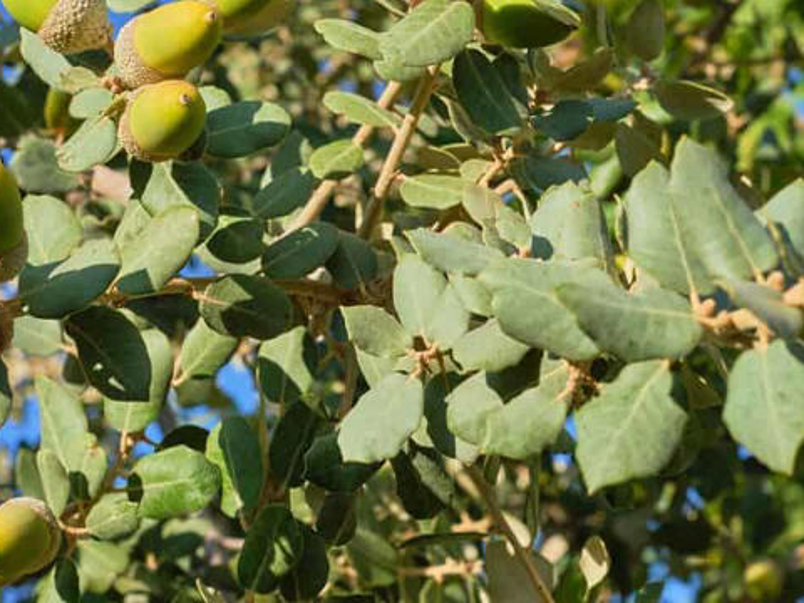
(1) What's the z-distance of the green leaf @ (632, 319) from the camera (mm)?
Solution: 361 mm
